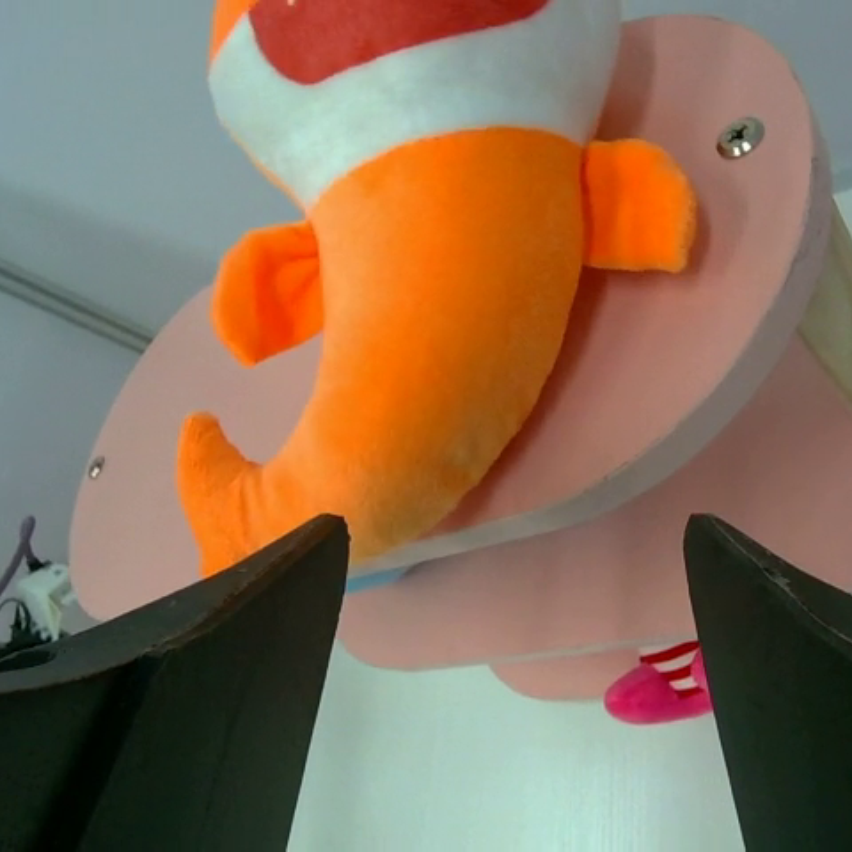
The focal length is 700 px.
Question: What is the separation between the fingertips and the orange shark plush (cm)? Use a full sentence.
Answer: Right now, the orange shark plush is 9.0 cm from the gripper tips.

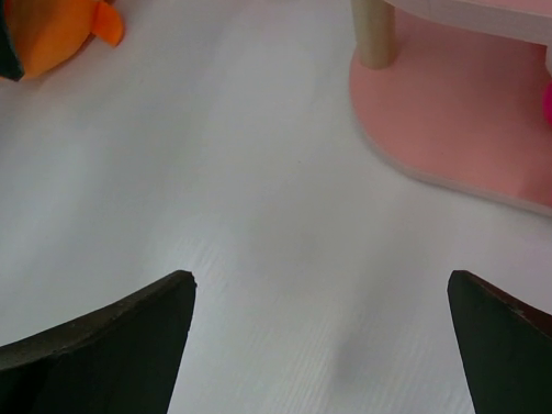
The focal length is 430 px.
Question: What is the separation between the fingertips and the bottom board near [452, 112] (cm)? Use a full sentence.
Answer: Right now, the bottom board is 22.7 cm from the gripper tips.

